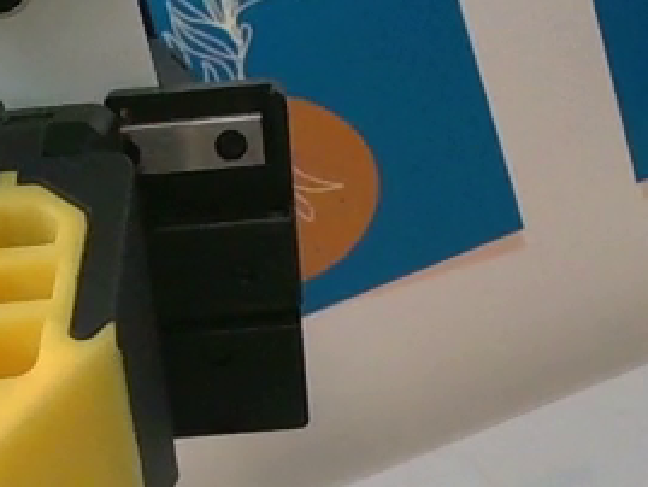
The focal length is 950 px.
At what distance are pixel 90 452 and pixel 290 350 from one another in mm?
67

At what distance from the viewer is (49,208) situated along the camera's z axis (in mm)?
140

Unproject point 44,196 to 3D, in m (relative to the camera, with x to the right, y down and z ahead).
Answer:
(-0.042, -0.007, 0.142)

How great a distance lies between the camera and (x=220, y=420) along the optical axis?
7.26 inches

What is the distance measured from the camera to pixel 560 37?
0.79 m

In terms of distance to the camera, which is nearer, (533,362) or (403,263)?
(403,263)

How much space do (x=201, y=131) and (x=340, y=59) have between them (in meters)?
0.60

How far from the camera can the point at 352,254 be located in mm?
811

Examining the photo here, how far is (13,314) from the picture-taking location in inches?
4.93

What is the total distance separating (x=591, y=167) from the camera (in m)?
0.83

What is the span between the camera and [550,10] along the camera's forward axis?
785mm

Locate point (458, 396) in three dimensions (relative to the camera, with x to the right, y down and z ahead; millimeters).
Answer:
(122, 140, 869)

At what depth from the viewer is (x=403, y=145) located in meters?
0.79

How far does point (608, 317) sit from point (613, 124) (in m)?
0.18

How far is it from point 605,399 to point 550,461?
8.9 cm

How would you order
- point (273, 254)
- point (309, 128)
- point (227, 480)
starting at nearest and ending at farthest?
point (273, 254), point (309, 128), point (227, 480)

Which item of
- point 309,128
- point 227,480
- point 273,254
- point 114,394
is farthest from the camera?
point 227,480

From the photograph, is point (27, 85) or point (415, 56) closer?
point (27, 85)

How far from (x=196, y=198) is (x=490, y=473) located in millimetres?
623

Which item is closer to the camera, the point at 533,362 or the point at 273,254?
the point at 273,254

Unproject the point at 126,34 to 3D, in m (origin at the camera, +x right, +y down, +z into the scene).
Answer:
(-0.038, -0.040, 0.179)

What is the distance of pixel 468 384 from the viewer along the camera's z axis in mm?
868

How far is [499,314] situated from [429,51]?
243 millimetres
